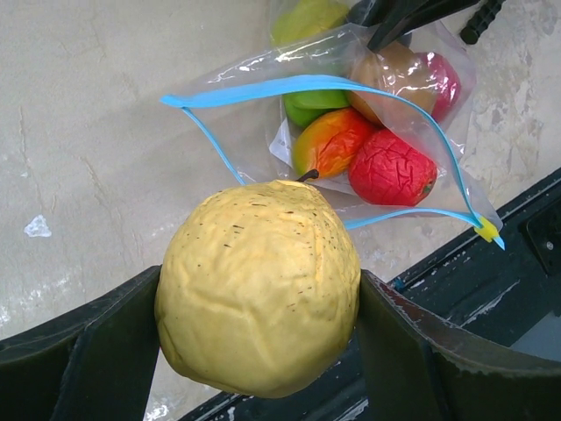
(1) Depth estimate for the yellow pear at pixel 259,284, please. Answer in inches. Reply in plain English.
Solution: In this image, the depth of the yellow pear at pixel 259,284 is roughly 4.2 inches.
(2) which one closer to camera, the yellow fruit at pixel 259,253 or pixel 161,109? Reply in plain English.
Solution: Between pixel 161,109 and the yellow fruit at pixel 259,253, the nearer to the camera turns out to be the yellow fruit at pixel 259,253.
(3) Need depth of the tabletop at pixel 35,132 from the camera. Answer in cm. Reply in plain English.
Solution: Along the camera's viewing axis, the tabletop at pixel 35,132 is 29.0 centimetres out.
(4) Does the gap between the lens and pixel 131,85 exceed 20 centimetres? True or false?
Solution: true
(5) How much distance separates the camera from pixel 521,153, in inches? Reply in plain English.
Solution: The camera sees pixel 521,153 at a depth of 18.3 inches.
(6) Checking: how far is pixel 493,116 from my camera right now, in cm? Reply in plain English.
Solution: Pixel 493,116 lies at roughly 45.9 centimetres from the camera.
